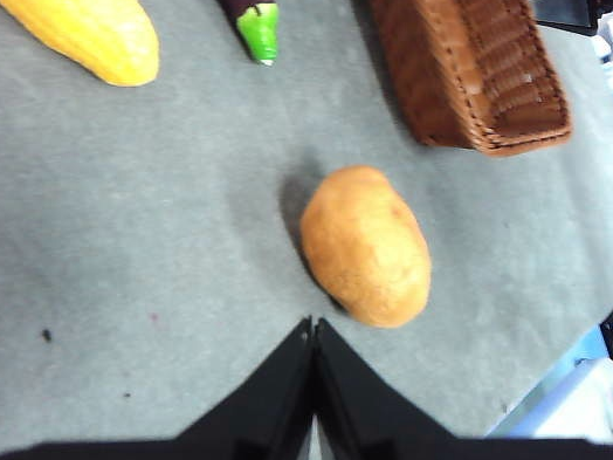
What distance is the spot at pixel (224, 25) from the camera at? (Unit: mm) Reply in plain English. The camera's distance to the spot at pixel (224, 25) comes out to 306mm.
Is the potato at pixel (365, 246) more distant from the camera than 200mm? yes
Pick the farther one: the spot at pixel (48, 240) or the spot at pixel (408, 410). Reply in plain English. Between the spot at pixel (48, 240) and the spot at pixel (408, 410), the object deeper in the scene is the spot at pixel (48, 240).
the depth at the spot at pixel (330, 414)? (Unit: mm) Reply in plain English. From the viewpoint of this photo, the spot at pixel (330, 414) is 98mm away.
If I drew a straight line from the potato at pixel (365, 246) to the spot at pixel (224, 25), how long would it be? (Unit: mm) Reply in plain English. The distance of the potato at pixel (365, 246) from the spot at pixel (224, 25) is about 153mm.
Tell me the distance between the spot at pixel (408, 410) and the spot at pixel (125, 336). (Unit: mm) Reply in plain English. The estimated distance from the spot at pixel (125, 336) to the spot at pixel (408, 410) is 162mm.
